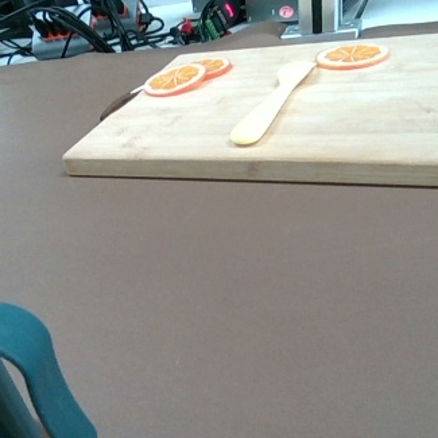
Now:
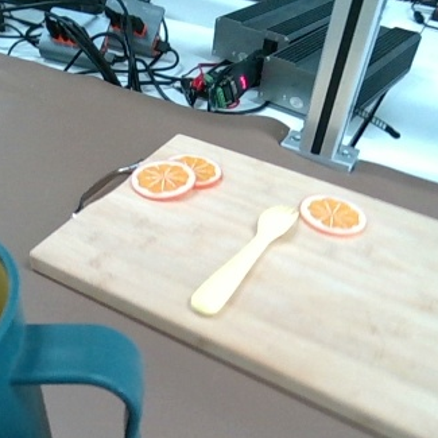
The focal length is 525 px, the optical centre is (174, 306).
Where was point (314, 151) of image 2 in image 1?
[316, 32]
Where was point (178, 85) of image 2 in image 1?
[170, 39]
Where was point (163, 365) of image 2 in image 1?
[220, 200]
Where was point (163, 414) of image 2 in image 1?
[232, 230]
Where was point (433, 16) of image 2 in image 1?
out of view
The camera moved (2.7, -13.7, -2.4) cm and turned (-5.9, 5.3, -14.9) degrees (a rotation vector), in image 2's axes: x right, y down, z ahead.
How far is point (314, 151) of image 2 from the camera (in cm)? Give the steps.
Same point in image 1: (316, 32)
Lens distortion: small
Corrected for the turn = (316, 32) rotated by (5.9, -5.3, 14.9) degrees = (346, 11)
Parallax in y = 11 - 151 = -140 px
Pixels from centre = 11 - 306 = -295 px
Depth = (focal length * move down - pixels from centre * move ahead) / parallax = (525 * (-13.7) - (-295) * (-2.4)) / (-140) = (-7192.5 - 708) / (-140) = -7900.5 / (-140) = 56.4 cm
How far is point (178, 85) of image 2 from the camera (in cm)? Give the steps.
Same point in image 1: (170, 39)
Lens distortion: small
Corrected for the turn = (170, 39) rotated by (5.9, -5.3, 14.9) degrees = (200, -30)
Parallax in y = -30 - 85 = -115 px
Pixels from centre = -30 - 306 = -336 px
Depth = (focal length * move down - pixels from centre * move ahead) / parallax = (525 * (-13.7) - (-336) * (-2.4)) / (-115) = (-7192.5 - 806.4) / (-115) = -7998.9 / (-115) = 69.6 cm
